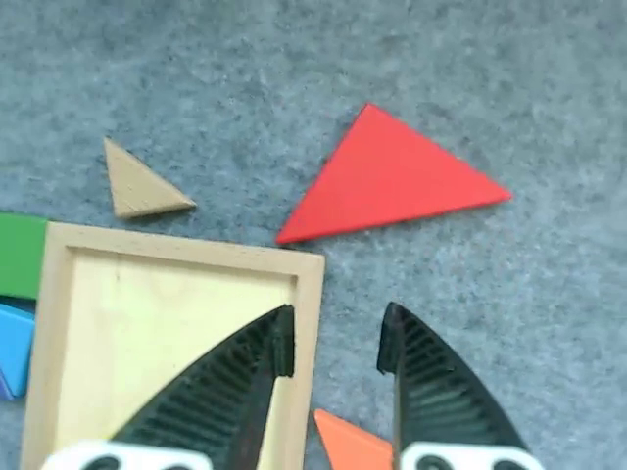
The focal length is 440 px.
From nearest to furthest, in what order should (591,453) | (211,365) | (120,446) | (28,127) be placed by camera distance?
(120,446) → (211,365) → (591,453) → (28,127)

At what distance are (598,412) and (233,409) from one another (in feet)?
0.509

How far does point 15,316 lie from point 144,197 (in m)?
0.077

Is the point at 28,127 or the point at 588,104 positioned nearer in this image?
the point at 588,104

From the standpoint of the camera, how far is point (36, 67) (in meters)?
0.203

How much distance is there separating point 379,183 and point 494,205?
4.8 cm

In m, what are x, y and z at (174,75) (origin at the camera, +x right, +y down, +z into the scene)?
(-0.066, -0.070, 0.196)

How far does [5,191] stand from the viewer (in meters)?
0.202

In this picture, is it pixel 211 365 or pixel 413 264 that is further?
pixel 413 264

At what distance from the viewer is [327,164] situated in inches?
7.14

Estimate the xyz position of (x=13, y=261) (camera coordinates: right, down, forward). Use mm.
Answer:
(-135, 11, 191)

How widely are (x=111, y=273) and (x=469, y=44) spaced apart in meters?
0.180

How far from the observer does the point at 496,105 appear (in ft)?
0.594

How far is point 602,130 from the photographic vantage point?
177 millimetres

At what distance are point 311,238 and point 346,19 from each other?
0.095 m

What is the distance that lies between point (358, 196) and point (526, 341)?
88mm

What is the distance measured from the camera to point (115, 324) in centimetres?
19.2

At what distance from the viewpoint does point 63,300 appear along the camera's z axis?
0.627 ft

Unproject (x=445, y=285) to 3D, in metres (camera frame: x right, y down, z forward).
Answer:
(0.049, 0.020, 0.181)

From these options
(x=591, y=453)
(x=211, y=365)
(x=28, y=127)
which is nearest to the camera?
(x=211, y=365)

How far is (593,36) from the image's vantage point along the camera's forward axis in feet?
0.585

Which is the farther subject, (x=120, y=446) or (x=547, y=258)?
(x=547, y=258)

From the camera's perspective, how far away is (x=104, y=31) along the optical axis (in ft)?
0.657
